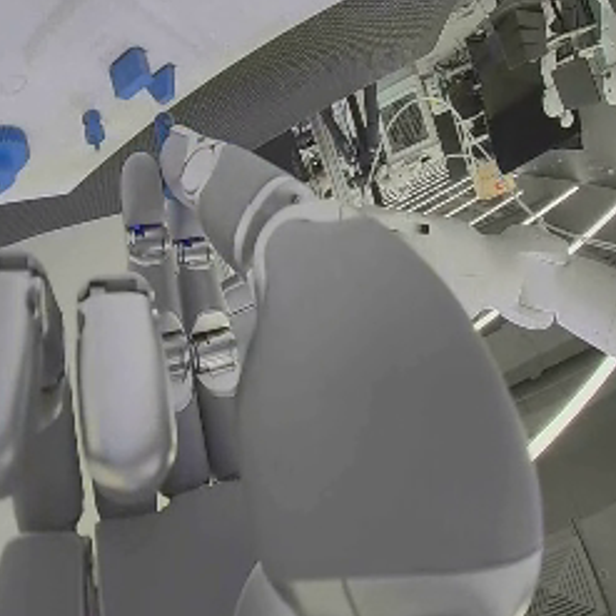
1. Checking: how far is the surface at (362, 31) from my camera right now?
approximately 32.2 centimeters
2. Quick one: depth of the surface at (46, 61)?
approximately 12.1 centimeters
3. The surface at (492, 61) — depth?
approximately 238.7 centimeters
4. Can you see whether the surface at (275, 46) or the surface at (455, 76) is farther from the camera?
the surface at (455, 76)
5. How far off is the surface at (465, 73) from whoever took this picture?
approximately 260.0 centimeters
